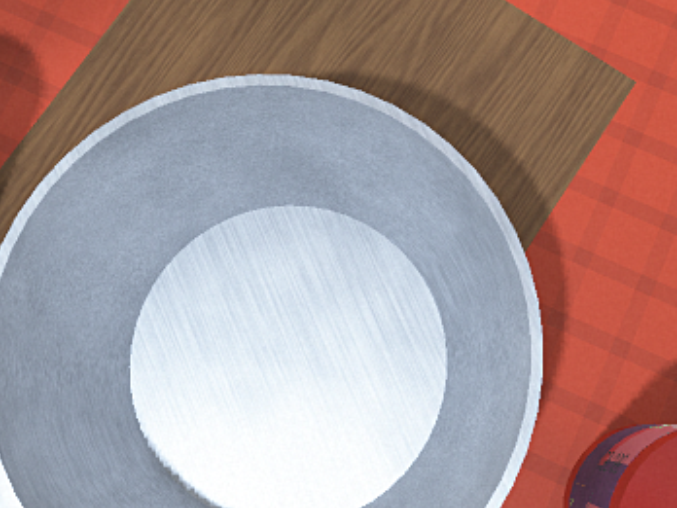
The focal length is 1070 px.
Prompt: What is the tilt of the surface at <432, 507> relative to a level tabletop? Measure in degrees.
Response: Around 74°

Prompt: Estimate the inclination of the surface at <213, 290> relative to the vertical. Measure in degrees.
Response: Around 90°

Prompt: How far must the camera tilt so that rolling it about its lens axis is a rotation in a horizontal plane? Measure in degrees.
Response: Around 9°

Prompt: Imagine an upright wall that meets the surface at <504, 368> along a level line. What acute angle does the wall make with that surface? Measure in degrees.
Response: Around 12°

